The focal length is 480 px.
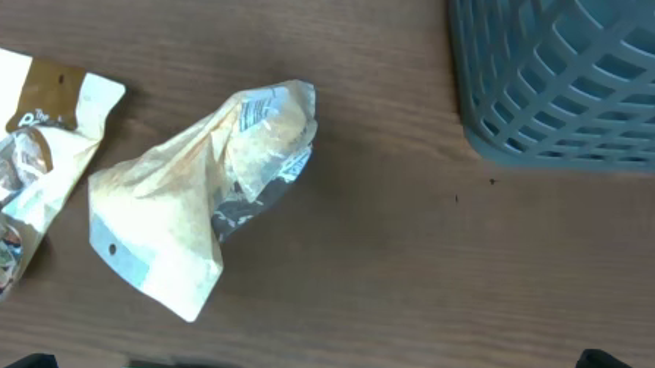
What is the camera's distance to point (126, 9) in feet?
1.41

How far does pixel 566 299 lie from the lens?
0.39 m

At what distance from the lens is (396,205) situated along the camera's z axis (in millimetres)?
399

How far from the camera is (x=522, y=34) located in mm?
310

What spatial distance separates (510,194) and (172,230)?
11.20 inches

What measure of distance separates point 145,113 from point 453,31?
28.0 centimetres

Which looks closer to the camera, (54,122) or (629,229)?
(54,122)

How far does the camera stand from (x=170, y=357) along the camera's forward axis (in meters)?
0.33

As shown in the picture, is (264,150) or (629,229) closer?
(264,150)

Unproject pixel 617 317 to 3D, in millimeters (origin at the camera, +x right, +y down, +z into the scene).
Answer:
(233, 108, 395)

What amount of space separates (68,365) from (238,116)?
217 mm

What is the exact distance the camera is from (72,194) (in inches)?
13.95

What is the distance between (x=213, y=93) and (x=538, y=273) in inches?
12.22

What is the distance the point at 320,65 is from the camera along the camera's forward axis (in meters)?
0.44

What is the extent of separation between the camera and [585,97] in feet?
0.98

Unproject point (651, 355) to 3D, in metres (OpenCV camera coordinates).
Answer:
(0.255, 0.136, 0.388)

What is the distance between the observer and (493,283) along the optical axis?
1.273ft

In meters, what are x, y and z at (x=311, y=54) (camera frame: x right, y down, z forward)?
(-0.016, -0.117, 0.442)

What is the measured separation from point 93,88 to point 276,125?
0.447ft

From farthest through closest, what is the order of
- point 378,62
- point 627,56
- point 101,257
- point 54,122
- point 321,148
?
1. point 378,62
2. point 321,148
3. point 54,122
4. point 101,257
5. point 627,56

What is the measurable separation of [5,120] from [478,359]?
0.41 m

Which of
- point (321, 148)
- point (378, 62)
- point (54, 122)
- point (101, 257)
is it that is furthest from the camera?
point (378, 62)

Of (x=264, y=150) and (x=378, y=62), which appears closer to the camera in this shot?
(x=264, y=150)
